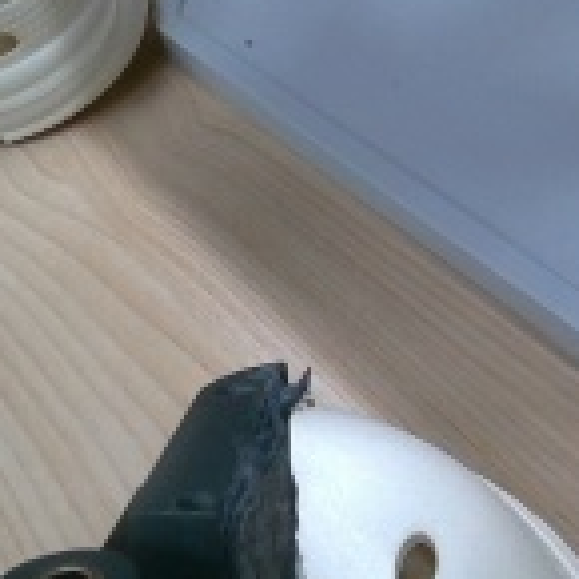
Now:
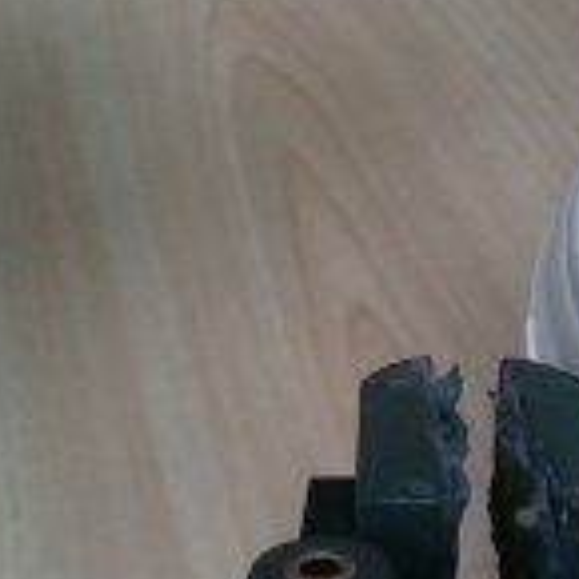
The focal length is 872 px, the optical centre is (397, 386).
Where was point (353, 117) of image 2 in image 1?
out of view
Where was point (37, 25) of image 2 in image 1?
out of view
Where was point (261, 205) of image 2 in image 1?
out of view
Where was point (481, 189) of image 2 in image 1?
out of view
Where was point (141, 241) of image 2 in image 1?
out of view
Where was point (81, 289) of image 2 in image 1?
out of view
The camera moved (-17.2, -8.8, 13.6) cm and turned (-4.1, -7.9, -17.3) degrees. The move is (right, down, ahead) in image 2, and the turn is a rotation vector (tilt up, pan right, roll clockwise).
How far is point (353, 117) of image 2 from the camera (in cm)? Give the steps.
In image 1: out of view, so can't triangulate
Depth ≈ 20.6 cm
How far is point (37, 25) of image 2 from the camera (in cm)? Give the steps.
In image 1: out of view, so can't triangulate
Depth ≈ 24.7 cm
